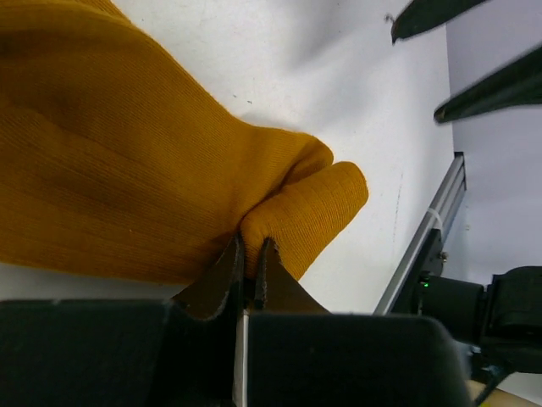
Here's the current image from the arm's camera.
- Which one is farther, camera-wise: the point at <315, 144> or the point at <164, 23>?
- The point at <315, 144>.
- Please tell me the depth of the point at <467, 36> as seen from the camera.
- 43.9 centimetres.
- What's the distance from my viewpoint to the point at <264, 89>?
- 17.2 centimetres.
